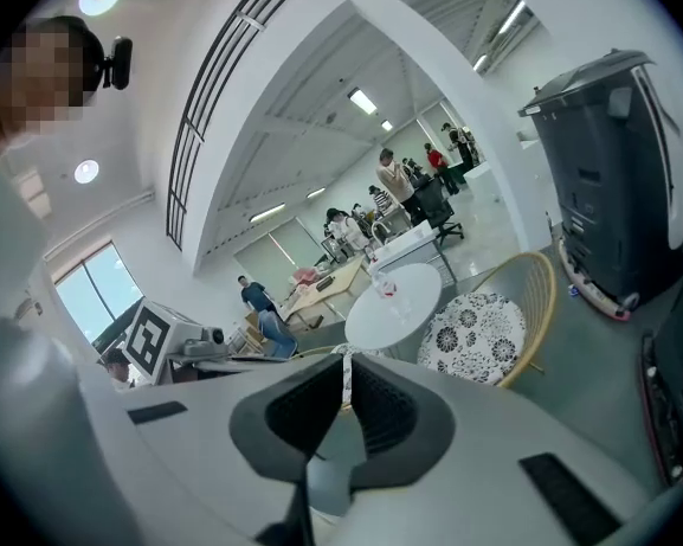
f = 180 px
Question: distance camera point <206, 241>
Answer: 315 cm

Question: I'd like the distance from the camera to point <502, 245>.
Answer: 169 cm

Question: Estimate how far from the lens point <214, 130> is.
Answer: 148 cm

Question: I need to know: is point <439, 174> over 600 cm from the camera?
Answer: no

